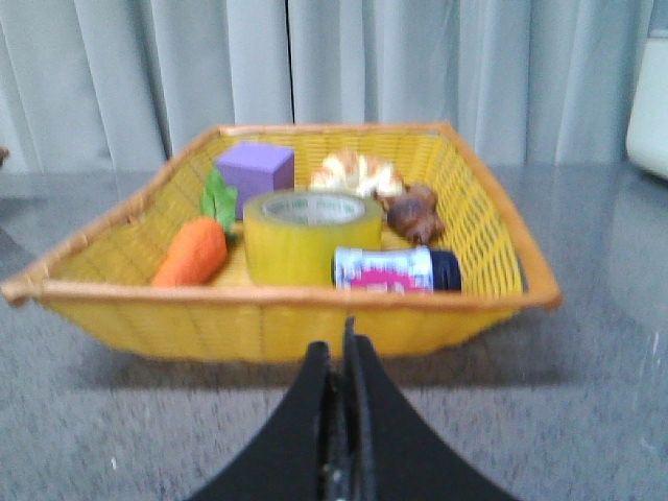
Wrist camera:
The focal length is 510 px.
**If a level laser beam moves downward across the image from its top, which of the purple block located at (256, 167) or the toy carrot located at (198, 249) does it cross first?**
the purple block

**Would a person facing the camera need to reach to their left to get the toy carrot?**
no

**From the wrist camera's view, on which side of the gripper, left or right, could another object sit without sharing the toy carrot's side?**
right

